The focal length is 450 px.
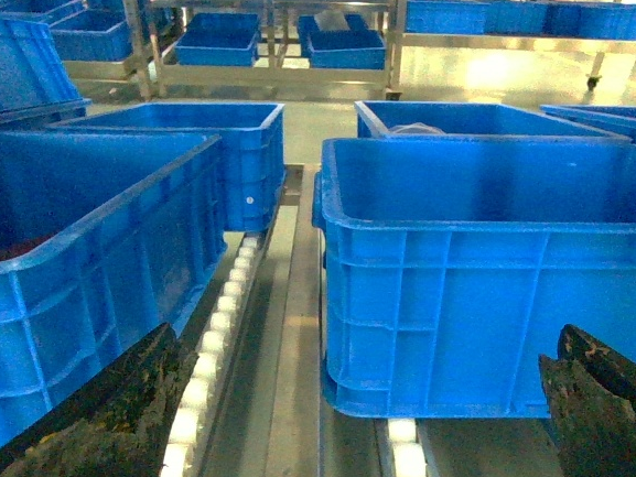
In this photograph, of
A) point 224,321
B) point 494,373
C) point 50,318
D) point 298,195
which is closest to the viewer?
point 50,318

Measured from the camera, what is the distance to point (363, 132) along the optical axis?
31.83 inches

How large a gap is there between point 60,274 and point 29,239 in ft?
1.656

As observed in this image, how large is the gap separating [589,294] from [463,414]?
0.397ft

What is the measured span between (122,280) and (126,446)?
277mm

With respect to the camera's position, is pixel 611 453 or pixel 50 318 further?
pixel 50 318

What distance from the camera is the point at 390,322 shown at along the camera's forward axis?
0.303 metres

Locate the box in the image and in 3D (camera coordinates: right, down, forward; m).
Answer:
[488, 289], at (0.110, 0.033, 0.282)

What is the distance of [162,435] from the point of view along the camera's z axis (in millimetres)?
85

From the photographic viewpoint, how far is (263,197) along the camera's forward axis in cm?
69.9

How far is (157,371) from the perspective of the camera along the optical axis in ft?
0.279

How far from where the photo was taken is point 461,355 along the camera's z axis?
0.303 meters

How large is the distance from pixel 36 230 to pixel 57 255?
0.499m

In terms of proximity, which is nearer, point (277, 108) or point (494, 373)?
point (494, 373)

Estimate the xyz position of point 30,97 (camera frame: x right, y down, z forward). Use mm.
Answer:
(-516, -254, 813)

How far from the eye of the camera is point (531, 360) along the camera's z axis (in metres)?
0.302

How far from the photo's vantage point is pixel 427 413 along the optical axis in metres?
0.322

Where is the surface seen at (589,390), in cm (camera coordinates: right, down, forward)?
(5.4, 3.0, 8.5)
